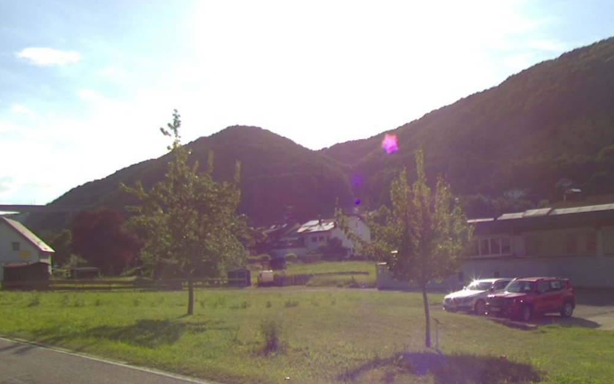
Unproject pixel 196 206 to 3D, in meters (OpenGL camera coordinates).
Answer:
(-3.82, -0.53, -21.52)

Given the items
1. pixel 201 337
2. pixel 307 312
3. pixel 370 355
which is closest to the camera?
pixel 370 355

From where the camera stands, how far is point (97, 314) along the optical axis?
69.9ft

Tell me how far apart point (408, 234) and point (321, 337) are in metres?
3.64

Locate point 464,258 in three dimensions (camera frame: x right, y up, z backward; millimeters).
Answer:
(3502, -1405, -13022)

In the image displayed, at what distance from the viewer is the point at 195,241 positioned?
2103 centimetres

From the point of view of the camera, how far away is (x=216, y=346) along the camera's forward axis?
12.6m

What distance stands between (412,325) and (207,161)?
29.5 feet

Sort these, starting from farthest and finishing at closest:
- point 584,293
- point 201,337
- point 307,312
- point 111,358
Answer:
1. point 584,293
2. point 307,312
3. point 201,337
4. point 111,358

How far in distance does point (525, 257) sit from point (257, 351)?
109ft

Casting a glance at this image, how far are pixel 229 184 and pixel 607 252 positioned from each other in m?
26.0

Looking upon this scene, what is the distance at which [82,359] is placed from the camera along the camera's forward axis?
9384mm

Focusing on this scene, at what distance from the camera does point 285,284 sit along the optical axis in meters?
60.2

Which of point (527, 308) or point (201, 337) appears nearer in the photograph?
point (201, 337)

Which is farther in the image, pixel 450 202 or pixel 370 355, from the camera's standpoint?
pixel 450 202

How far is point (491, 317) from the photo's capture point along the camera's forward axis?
2305 cm

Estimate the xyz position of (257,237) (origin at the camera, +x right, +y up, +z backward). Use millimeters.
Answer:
(-1765, -1604, -21793)

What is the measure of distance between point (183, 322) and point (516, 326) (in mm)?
11445

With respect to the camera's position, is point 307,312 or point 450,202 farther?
point 307,312

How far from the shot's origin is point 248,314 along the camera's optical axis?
22.9 m

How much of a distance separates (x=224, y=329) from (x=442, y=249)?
20.5 ft

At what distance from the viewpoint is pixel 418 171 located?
14287 mm

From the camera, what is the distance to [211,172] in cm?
2178
